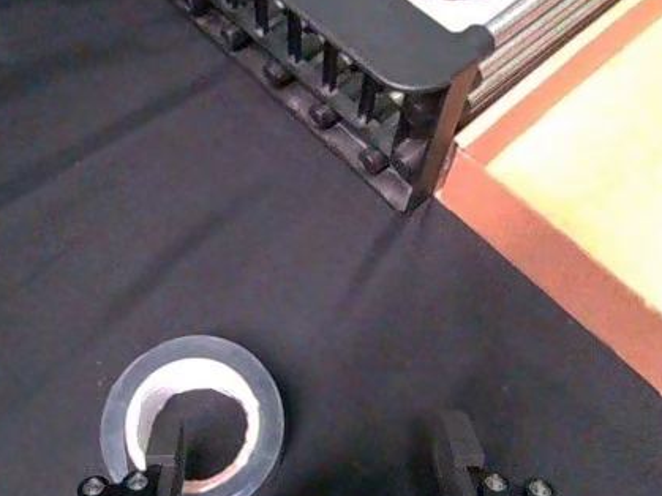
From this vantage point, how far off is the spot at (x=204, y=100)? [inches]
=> ~11.5 in
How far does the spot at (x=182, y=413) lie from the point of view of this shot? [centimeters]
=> ~22.2 cm
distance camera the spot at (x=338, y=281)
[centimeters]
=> ~24.9 cm
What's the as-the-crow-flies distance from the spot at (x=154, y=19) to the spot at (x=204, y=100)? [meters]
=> ~0.063 m
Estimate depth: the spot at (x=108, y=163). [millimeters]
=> ~273 mm
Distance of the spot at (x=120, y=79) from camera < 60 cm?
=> yes
